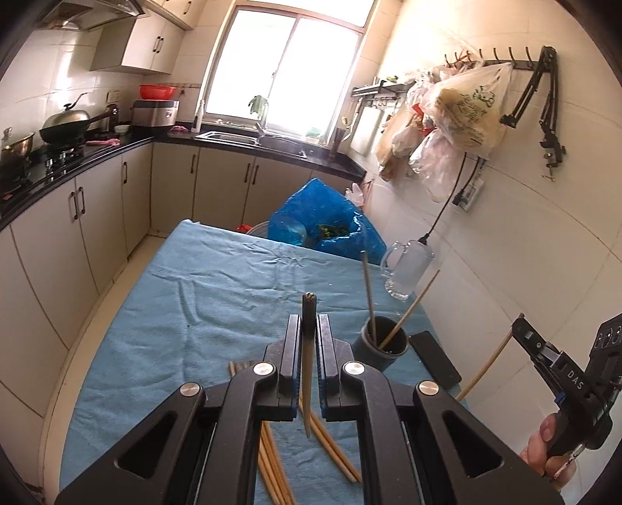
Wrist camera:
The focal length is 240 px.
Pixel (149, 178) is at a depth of 131.1 centimetres.
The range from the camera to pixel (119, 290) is 109.6 centimetres.
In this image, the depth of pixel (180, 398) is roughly 6.0 centimetres.
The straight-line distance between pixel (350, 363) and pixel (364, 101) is 192.7 centimetres.
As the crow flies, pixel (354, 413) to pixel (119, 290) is 155.5 centimetres.
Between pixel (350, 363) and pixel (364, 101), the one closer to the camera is pixel (350, 363).
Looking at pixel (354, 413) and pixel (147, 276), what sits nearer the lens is pixel (354, 413).
